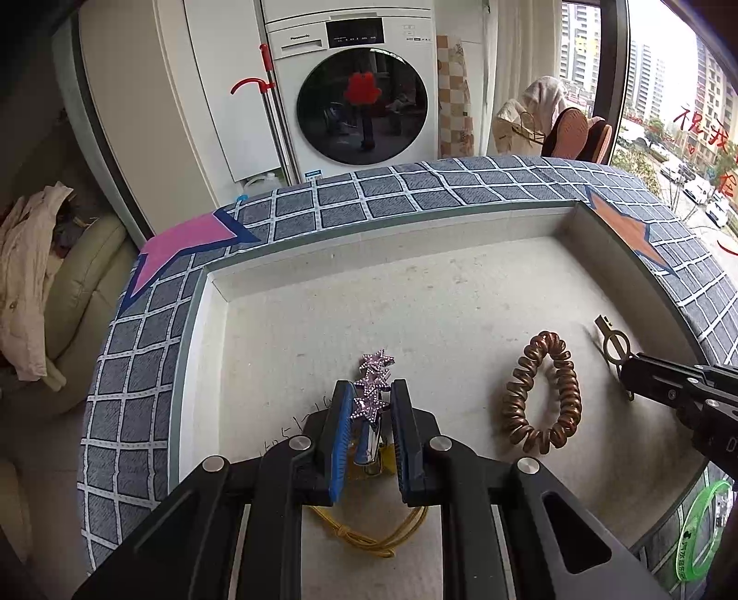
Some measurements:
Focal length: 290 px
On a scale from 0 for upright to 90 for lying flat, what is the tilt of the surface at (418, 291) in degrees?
Approx. 90 degrees.
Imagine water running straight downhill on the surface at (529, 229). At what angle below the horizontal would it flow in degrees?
Approx. 82 degrees.
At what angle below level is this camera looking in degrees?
Approx. 50 degrees.
